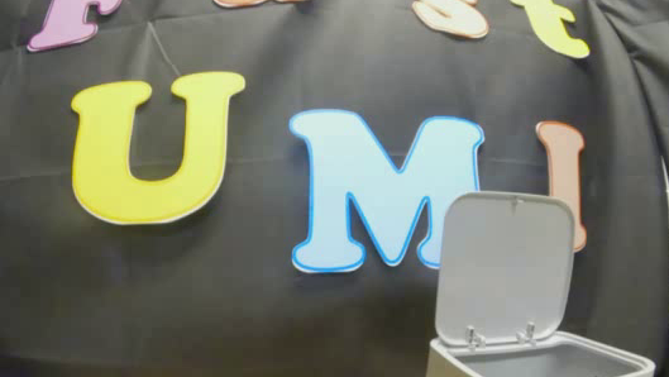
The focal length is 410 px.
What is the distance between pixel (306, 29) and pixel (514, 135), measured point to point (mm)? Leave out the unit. 496
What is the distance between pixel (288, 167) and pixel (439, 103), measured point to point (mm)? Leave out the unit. 347
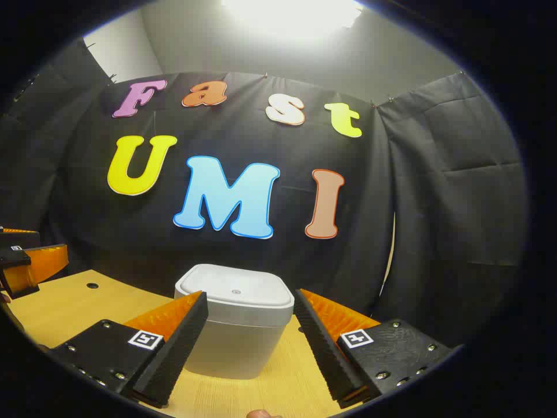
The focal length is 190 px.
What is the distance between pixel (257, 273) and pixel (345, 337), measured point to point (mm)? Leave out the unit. 367
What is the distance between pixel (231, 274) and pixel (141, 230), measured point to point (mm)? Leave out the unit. 447
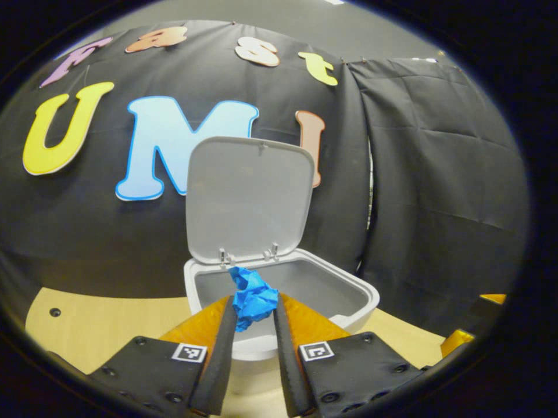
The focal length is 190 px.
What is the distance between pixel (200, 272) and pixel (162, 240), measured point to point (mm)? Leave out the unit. 262
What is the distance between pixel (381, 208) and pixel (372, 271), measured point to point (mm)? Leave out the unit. 346
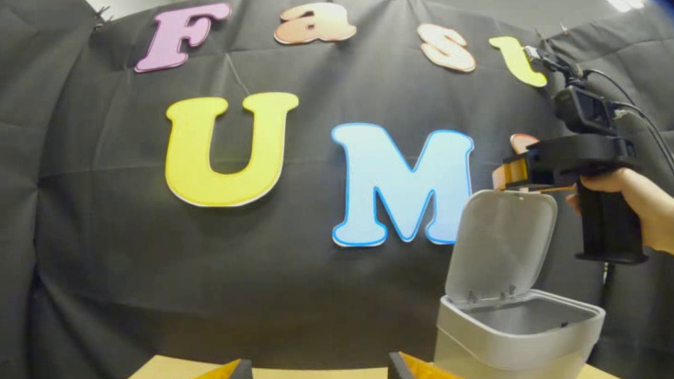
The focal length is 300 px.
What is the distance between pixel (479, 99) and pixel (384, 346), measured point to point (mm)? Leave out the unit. 839
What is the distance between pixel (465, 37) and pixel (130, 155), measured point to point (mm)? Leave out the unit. 1148
